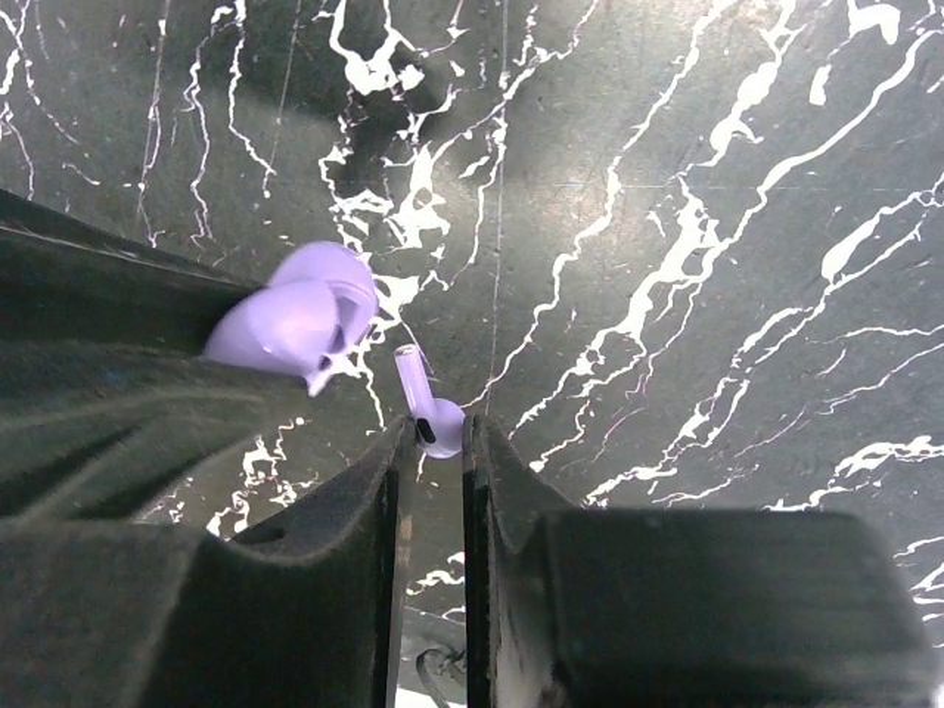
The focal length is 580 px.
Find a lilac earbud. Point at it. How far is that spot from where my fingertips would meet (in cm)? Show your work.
Where the fingertips would meet: pixel (441, 424), depth ≈ 14.9 cm
Lilac earbud: pixel (303, 323), depth ≈ 12.8 cm
Ahead = object depth − fingertip depth = 12.8 − 14.9 = -2.1 cm
Right of the fingertips ≈ -2.9 cm
Down from the fingertips ≈ -2.5 cm
Straight-line distance = √(ahead² + right² + down²) = √((-2.1)² + (-2.9)² + (-2.5)²) = 4.4 cm
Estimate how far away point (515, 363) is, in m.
0.260
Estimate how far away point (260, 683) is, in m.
0.038
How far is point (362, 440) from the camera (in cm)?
29.8
